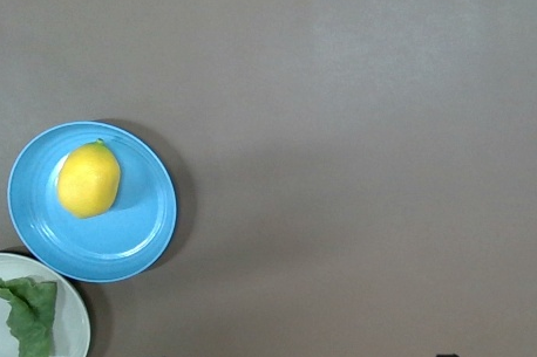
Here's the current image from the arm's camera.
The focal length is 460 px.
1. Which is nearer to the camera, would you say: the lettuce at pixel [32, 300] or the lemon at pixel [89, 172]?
lemon
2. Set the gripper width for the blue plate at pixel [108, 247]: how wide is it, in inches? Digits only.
7.7
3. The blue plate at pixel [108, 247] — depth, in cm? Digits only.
56.9
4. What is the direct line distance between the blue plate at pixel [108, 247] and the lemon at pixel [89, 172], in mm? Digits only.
118
